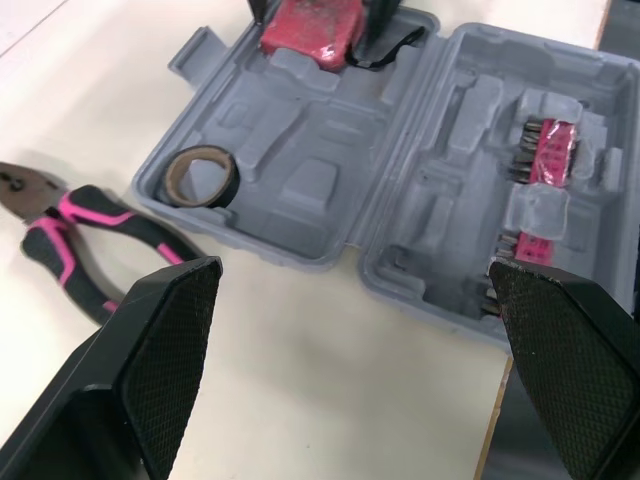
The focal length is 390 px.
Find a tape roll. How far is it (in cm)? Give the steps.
Position in the image: (218, 155)
Endpoints: (165, 176), (238, 176)
Span in pixels = 238 - 165 = 73 px
Actual span: about 4.1 cm
Distance = focal length * actual span / span in pixels = 390 * 4.1 / 73 = 21.9 cm
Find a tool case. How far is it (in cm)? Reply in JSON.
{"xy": [385, 162], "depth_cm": 20.9}
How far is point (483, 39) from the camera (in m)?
0.247
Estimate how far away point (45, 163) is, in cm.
24.3
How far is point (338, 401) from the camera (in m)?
0.172
